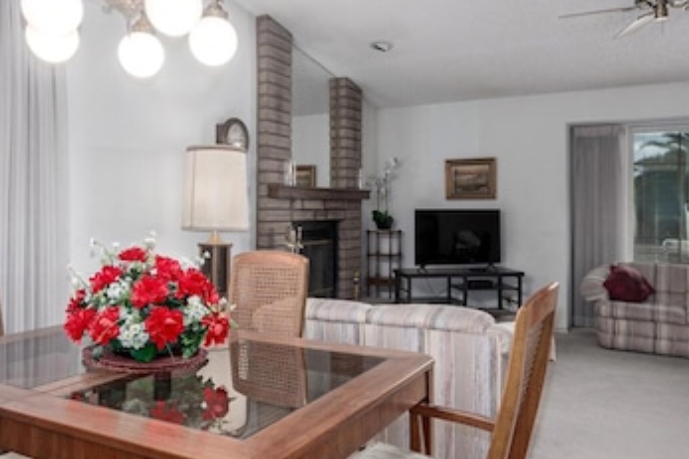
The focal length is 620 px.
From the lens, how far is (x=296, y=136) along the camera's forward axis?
677 centimetres

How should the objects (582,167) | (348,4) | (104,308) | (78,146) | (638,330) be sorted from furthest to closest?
(582,167)
(638,330)
(348,4)
(78,146)
(104,308)

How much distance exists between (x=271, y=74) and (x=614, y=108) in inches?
141

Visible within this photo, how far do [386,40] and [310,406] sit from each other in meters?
4.39

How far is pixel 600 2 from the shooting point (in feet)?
14.6

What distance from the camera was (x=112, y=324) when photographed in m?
1.73

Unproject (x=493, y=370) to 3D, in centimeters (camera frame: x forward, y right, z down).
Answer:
(265, 62, 59)

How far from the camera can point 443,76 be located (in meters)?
6.16

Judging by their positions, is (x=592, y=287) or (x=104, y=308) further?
(x=592, y=287)

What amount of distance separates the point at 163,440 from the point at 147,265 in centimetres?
70

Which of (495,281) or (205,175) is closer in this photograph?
(205,175)

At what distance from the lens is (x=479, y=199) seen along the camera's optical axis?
6958 mm

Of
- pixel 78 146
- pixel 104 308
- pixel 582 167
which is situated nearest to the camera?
pixel 104 308

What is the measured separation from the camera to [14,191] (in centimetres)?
300

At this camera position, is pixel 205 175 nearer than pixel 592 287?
Yes

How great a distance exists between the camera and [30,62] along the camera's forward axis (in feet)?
10.0

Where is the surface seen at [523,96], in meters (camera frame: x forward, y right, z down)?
(6.68, 1.89, -1.42)

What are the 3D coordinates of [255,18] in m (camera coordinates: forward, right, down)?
(4.92, -0.73, -1.71)

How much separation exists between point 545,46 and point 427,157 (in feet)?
7.15

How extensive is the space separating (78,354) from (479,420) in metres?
1.28

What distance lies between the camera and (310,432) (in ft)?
4.43

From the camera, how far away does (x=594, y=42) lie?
5.16 metres

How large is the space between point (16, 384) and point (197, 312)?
53cm
